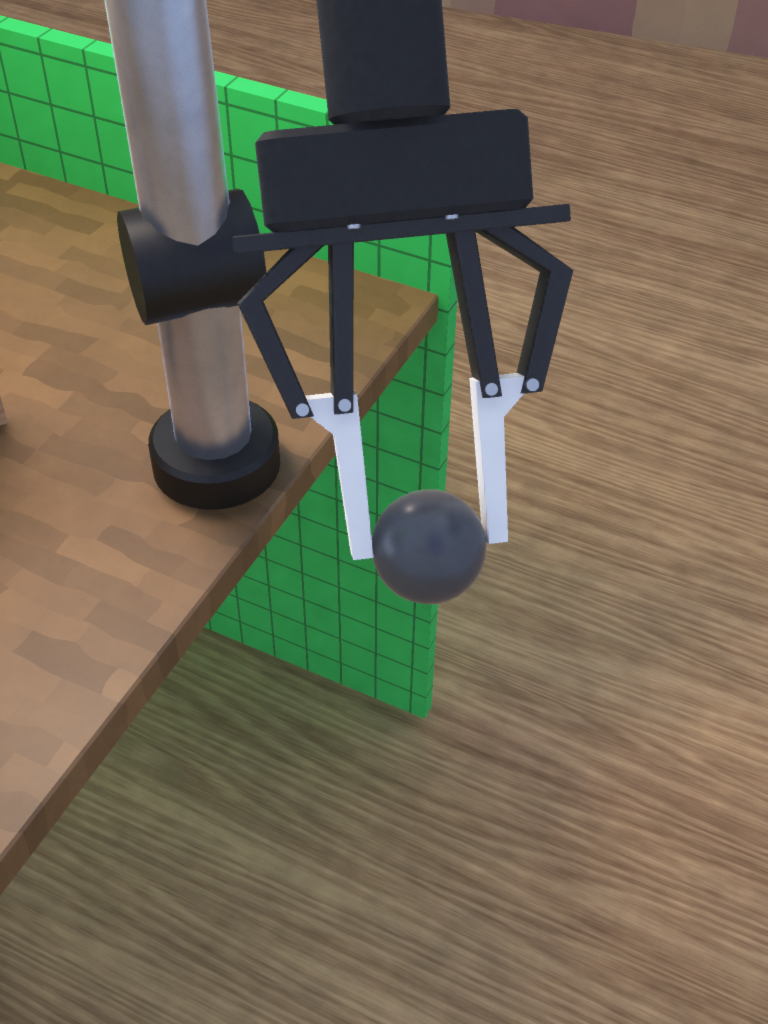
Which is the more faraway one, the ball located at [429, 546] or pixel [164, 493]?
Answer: Pixel [164, 493].
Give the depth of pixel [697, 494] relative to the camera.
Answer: Around 184.4 centimetres.
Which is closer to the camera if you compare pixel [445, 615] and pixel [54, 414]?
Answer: Pixel [54, 414].
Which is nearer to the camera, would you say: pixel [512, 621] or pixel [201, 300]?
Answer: Pixel [201, 300].
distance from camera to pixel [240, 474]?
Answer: Around 90.1 centimetres.
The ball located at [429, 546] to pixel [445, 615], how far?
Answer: Around 124.4 centimetres.
